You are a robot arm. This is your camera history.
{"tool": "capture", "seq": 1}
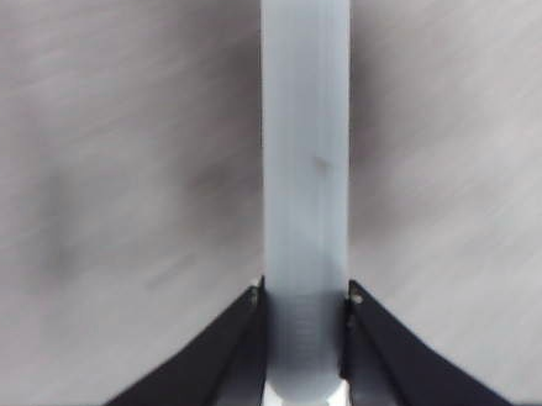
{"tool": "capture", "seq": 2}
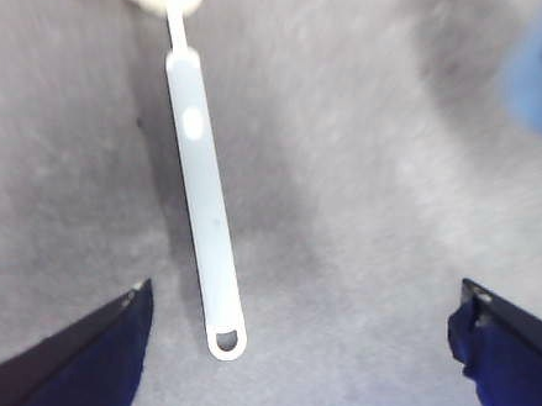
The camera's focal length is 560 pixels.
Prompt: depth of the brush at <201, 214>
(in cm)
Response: 29.8

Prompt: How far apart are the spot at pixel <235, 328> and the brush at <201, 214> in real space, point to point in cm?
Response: 6.2

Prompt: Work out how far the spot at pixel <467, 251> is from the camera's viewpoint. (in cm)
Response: 34.3

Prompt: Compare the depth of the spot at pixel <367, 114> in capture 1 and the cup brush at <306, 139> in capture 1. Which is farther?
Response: spot at pixel <367, 114> in capture 1

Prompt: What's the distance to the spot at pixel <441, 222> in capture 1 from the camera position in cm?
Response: 23.5

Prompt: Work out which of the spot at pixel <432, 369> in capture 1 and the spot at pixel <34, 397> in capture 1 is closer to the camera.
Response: spot at pixel <432, 369> in capture 1

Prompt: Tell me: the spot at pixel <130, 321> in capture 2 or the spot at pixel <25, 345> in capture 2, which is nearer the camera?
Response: spot at pixel <130, 321> in capture 2

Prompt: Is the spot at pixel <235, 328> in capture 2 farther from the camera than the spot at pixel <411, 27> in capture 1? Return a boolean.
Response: true

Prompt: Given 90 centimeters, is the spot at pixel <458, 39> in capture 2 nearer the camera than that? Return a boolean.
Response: true

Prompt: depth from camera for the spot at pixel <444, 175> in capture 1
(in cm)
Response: 23.8

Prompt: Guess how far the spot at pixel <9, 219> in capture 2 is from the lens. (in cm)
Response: 28.4

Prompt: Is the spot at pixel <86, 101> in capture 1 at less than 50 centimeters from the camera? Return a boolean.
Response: true

